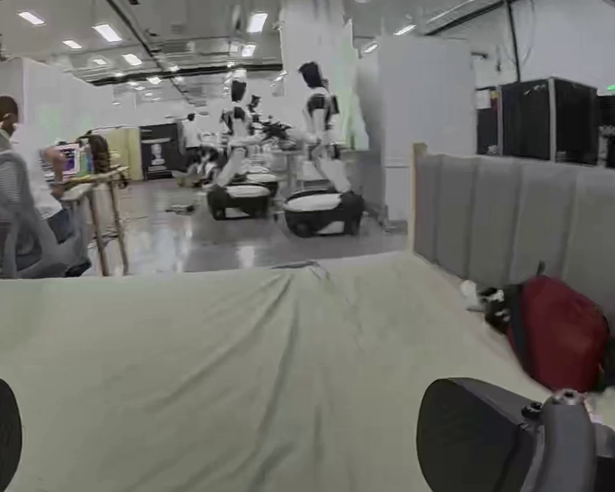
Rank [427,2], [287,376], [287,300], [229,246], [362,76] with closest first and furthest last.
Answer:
[287,376] < [287,300] < [229,246] < [362,76] < [427,2]

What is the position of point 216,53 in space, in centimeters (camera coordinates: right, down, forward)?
(-170.0, -388.0, 628.7)

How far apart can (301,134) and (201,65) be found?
4702 millimetres

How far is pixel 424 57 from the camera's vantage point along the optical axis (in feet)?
9.46

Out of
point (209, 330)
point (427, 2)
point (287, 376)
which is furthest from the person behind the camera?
point (427, 2)

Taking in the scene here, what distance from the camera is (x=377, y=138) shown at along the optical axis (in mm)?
3286

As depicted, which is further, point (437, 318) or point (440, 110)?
point (440, 110)

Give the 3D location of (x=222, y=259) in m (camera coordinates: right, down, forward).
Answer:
(-0.643, 0.111, 2.675)

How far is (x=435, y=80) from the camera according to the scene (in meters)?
2.96

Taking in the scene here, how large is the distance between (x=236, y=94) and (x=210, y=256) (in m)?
1.98

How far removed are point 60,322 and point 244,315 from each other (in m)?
0.47

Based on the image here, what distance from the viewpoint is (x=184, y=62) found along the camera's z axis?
6.17 meters

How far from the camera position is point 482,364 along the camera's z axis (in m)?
0.64

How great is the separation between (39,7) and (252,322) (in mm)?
7350

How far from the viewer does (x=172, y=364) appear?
639mm

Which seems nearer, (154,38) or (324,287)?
(324,287)

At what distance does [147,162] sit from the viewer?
5.98m

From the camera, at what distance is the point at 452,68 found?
9.621 feet

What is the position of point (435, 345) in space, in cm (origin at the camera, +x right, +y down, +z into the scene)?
(27.3, 20.7, 71.0)

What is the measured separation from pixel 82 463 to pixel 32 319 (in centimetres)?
53.8

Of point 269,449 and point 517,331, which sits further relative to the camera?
point 517,331

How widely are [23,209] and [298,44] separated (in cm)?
534.3

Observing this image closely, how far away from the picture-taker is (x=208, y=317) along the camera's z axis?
82.9 cm
